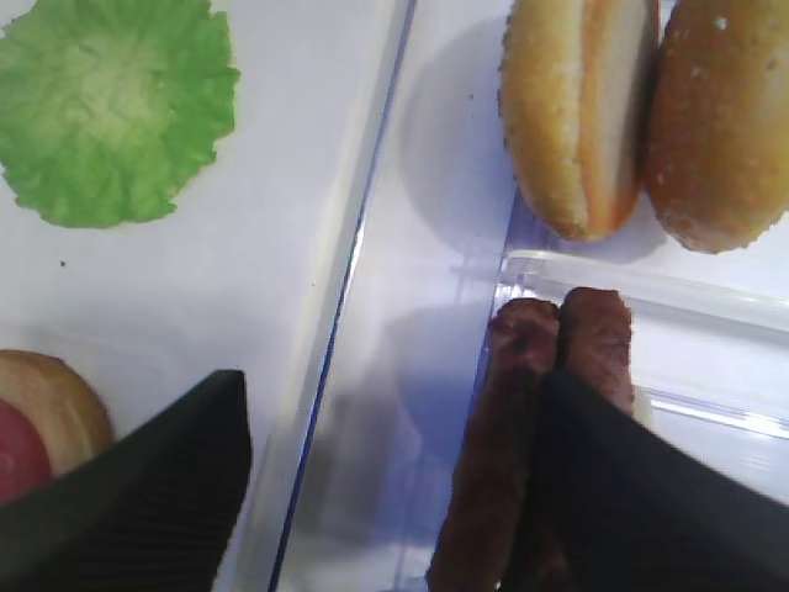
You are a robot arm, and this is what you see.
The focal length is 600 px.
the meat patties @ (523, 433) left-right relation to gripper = Right
